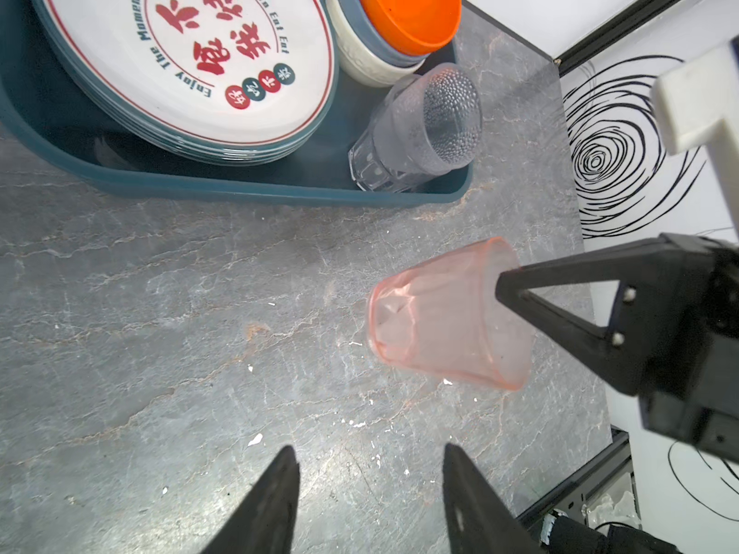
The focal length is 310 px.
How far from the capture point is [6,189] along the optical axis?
197 millimetres

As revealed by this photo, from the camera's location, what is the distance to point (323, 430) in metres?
0.284

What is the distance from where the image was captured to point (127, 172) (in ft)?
0.556

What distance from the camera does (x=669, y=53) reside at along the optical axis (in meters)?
0.547

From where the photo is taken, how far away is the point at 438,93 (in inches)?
9.09

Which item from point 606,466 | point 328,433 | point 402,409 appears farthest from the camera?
point 606,466

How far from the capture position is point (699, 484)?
52.2cm

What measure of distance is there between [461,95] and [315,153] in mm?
144

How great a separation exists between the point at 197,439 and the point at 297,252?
16.1 centimetres

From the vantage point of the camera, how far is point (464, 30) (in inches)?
18.93

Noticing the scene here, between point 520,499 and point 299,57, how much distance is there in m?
0.555

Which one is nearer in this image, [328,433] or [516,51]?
[328,433]

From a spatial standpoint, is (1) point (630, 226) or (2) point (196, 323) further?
(1) point (630, 226)

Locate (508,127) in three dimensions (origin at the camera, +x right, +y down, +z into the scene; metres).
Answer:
(0.230, -0.231, 0.514)

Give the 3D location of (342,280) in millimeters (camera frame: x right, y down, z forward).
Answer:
(-27, 3, 314)

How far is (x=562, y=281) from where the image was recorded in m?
0.160

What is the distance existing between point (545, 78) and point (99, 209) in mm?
730
